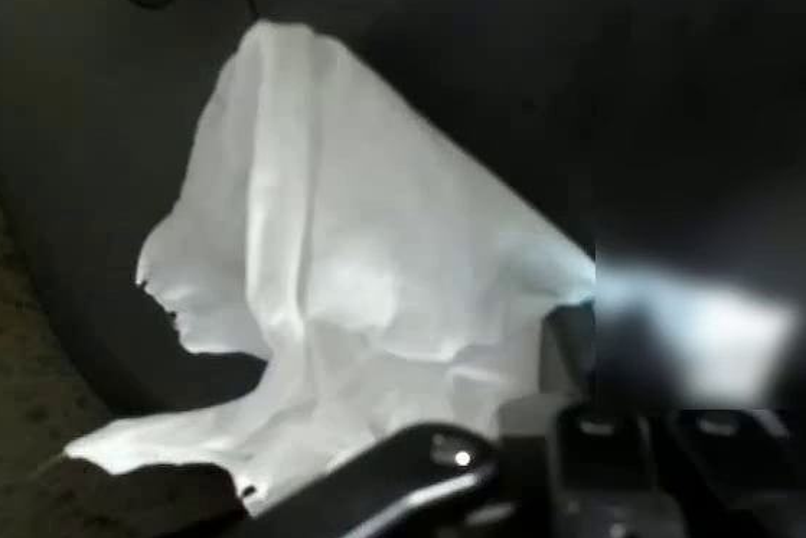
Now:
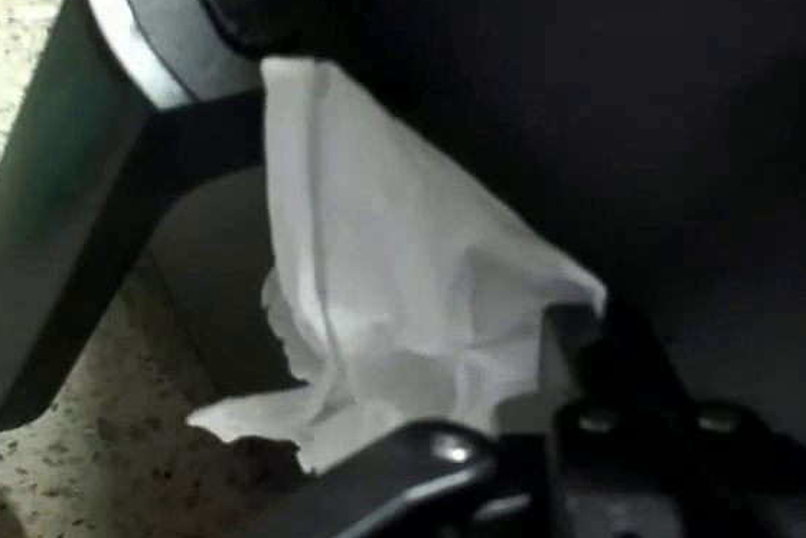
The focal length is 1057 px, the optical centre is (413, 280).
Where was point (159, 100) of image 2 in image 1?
out of view
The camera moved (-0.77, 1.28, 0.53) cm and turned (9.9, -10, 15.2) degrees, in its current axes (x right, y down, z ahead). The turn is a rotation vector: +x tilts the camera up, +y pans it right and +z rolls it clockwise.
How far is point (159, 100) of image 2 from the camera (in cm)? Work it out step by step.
Same point in image 1: out of view, so can't triangulate
Depth ~ 17.5 cm
